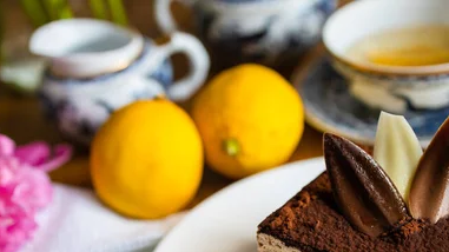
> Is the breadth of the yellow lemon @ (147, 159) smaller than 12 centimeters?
Yes.
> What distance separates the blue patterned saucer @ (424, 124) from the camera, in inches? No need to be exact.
Along the camera's viewing axis, the blue patterned saucer @ (424, 124) is 24 inches out.
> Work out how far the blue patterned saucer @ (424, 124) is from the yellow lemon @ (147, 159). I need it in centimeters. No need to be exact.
The yellow lemon @ (147, 159) lies at a distance from the blue patterned saucer @ (424, 124) of about 17 centimeters.
